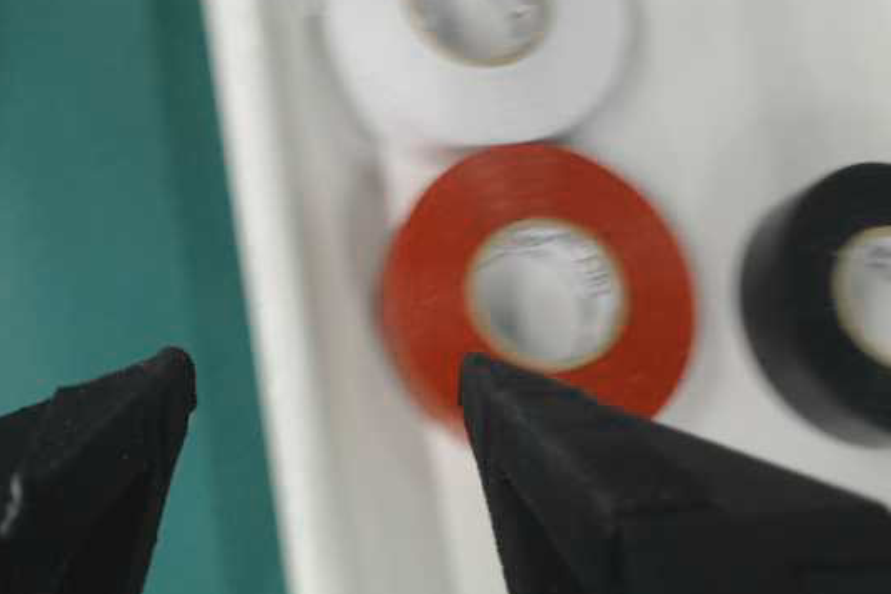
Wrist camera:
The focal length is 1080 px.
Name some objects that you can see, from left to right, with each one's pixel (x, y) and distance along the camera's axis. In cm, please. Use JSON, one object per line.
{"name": "red tape roll", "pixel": [427, 324], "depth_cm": 24.3}
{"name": "black tape roll", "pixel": [798, 326], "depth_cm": 25.6}

